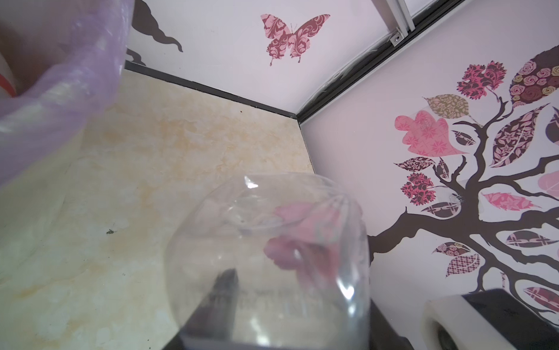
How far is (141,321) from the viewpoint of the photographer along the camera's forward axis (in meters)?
0.287

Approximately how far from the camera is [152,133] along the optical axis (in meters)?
0.383

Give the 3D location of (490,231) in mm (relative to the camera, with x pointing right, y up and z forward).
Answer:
(501, -125, 466)

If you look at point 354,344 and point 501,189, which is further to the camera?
point 501,189

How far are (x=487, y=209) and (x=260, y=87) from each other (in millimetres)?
671

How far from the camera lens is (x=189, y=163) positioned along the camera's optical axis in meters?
0.414

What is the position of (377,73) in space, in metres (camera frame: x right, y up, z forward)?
(0.320, 0.308, 0.631)

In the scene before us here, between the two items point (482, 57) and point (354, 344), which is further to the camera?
point (482, 57)

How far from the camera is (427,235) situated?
1.813 ft

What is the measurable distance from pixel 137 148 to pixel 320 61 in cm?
54.6

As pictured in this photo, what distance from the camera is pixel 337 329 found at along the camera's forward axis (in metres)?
0.125

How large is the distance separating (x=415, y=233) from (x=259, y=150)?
19.75 inches

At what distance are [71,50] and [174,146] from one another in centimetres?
35.3

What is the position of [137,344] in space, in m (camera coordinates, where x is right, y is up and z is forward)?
(-0.188, -0.209, 0.277)

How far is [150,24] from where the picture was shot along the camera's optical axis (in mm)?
383

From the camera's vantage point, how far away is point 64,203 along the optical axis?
0.901 feet

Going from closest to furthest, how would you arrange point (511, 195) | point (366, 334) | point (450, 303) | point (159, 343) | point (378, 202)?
point (366, 334)
point (450, 303)
point (159, 343)
point (511, 195)
point (378, 202)

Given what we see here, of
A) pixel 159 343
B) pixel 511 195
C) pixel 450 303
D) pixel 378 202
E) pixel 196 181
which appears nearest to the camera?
pixel 450 303

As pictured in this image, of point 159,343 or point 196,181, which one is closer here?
point 159,343

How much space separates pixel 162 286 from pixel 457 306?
1.173 ft

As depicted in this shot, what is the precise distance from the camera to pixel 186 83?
49.5 centimetres

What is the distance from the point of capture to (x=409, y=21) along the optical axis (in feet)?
1.653

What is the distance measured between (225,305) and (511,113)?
2.230ft
